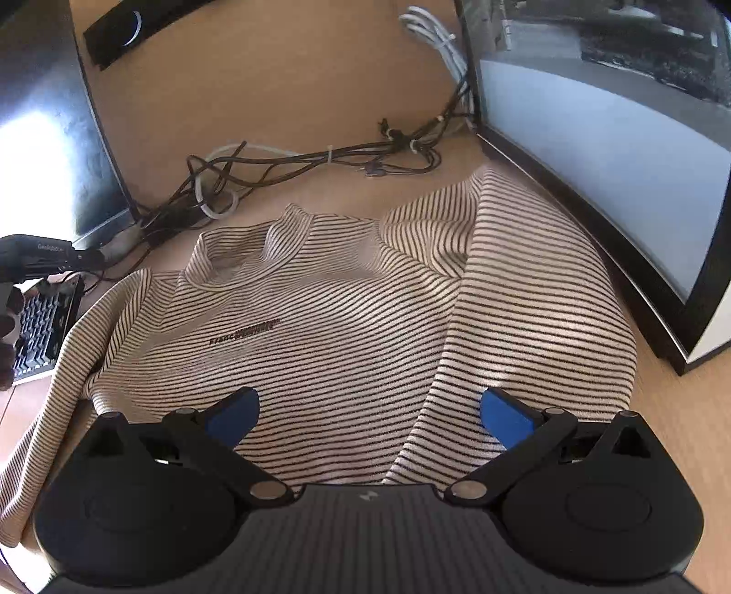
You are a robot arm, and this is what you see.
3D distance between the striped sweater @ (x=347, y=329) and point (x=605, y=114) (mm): 215
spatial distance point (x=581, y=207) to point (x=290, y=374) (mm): 234
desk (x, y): (x=283, y=101)
